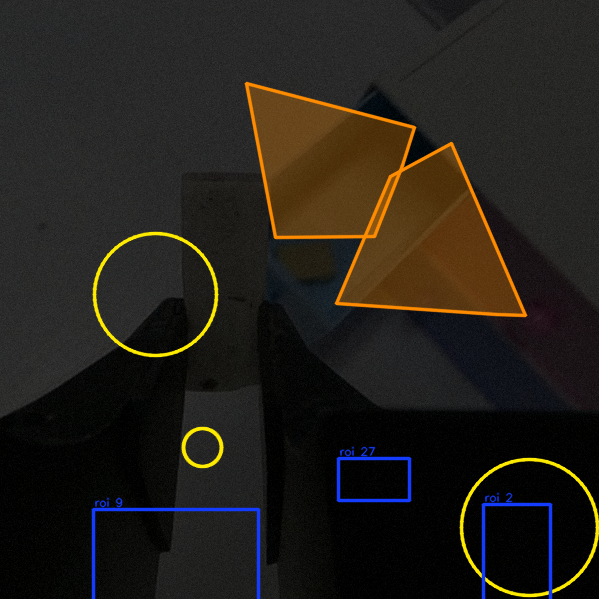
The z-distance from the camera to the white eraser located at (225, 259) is 13.7 centimeters.
